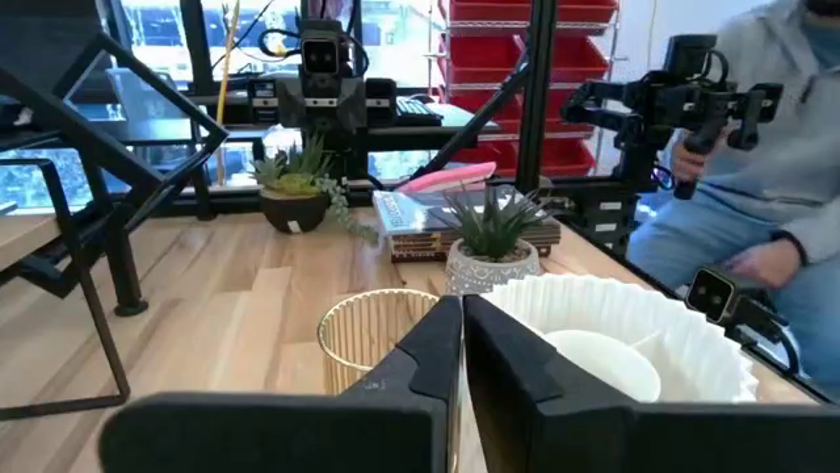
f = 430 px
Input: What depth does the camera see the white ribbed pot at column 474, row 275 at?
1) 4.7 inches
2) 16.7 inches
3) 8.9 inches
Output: 2
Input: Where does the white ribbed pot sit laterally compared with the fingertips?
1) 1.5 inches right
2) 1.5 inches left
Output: 1
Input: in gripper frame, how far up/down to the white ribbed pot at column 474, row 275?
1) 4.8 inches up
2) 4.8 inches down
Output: 2
